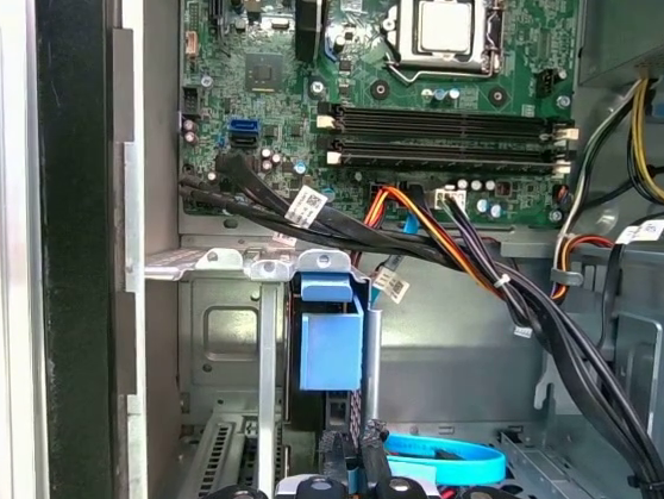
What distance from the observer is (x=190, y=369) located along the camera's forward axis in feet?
0.995

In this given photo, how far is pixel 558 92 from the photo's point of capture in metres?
0.304

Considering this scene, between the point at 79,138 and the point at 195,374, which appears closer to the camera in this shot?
the point at 79,138

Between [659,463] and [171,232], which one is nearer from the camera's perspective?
[659,463]

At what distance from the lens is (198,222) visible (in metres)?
0.294

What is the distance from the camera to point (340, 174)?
0.959ft

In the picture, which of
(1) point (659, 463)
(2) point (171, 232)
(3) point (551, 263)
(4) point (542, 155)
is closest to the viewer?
(1) point (659, 463)

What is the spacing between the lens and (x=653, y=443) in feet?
0.733

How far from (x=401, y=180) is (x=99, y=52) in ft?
0.641

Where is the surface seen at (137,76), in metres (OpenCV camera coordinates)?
(-0.057, -0.050, 0.137)

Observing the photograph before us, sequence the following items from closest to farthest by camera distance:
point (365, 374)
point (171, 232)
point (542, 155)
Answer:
point (365, 374) → point (171, 232) → point (542, 155)

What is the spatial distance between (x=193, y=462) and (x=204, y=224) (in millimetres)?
140

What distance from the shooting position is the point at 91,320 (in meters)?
0.133

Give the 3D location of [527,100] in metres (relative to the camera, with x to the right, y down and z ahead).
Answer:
(0.124, -0.094, 0.303)

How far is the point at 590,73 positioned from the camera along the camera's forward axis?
0.997 feet

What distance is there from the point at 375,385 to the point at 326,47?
196 mm

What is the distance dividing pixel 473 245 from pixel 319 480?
0.170 metres

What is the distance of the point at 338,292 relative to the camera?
15.5 cm

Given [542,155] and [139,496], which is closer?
[139,496]

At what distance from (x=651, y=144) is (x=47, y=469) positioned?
0.381 m

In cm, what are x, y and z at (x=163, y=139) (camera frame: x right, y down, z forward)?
(-8.8, -5.7, 24.5)

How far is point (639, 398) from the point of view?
24.5 cm

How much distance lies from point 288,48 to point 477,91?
120mm
